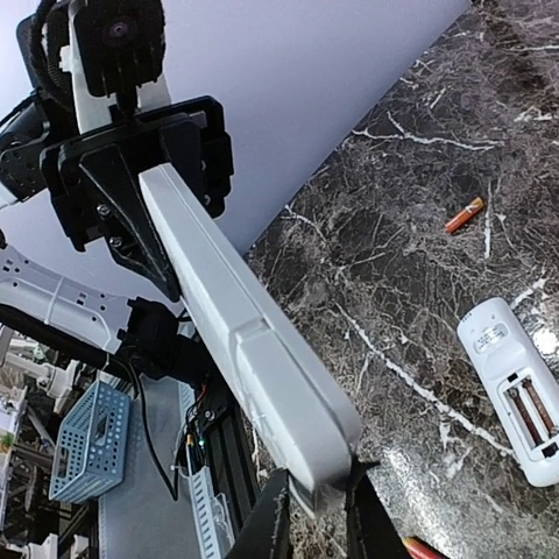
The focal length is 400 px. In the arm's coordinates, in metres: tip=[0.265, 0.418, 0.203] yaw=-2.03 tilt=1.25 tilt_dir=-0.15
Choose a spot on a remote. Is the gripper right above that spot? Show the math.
Remote: pixel (525, 390)
Spot straight below the gripper: (520, 503)
Gap right in the image ≈ 0.022 m
Gap up in the image ≈ 0.070 m
Image right, in the arm's axes = (cos(yaw), sin(yaw)) = (cos(-2.03), sin(-2.03)) = (-0.443, -0.896)
Image up, in the arm's axes = (-sin(yaw), cos(yaw)) = (0.896, -0.443)
Move = gap right × image right + gap up × image up = 0.022 × (-0.443, -0.896) + 0.070 × (0.896, -0.443) = (0.053, -0.051) m
Goal = tip + move = (0.265, 0.418) + (0.053, -0.051) = (0.318, 0.367) m
Length of the move = √(0.053² + (-0.051)²) = 0.074 m
Lined up (within 0.02 m)? 0.074 ≥ 0.02, so no
